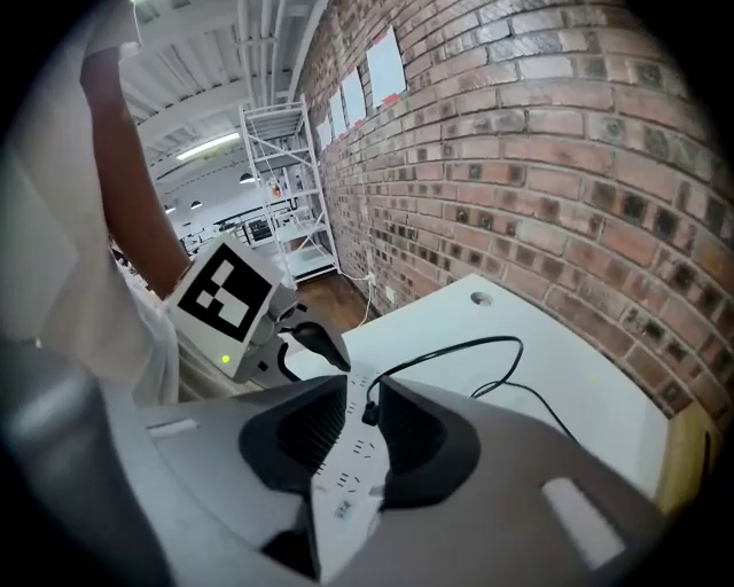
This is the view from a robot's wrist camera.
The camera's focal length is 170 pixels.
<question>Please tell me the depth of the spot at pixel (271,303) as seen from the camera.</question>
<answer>In camera coordinates, the spot at pixel (271,303) has a depth of 5.3 inches.</answer>
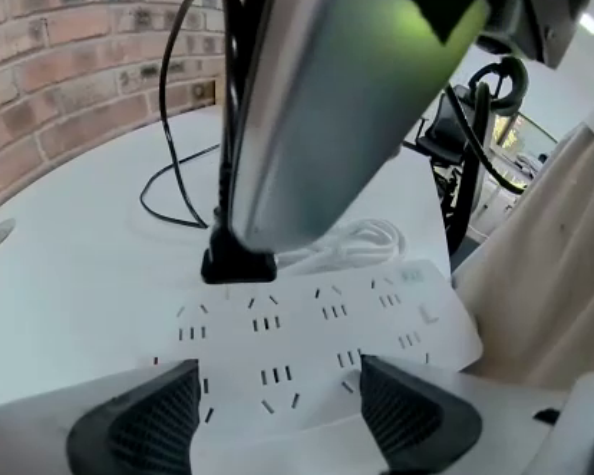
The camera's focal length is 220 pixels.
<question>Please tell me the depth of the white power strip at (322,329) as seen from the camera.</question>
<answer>In camera coordinates, the white power strip at (322,329) has a depth of 4.9 inches.</answer>
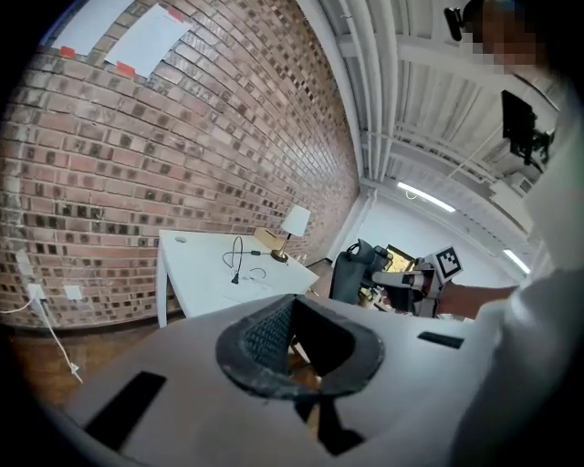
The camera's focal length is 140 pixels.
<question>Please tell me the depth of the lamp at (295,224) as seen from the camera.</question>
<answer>In camera coordinates, the lamp at (295,224) has a depth of 33.9 inches.</answer>
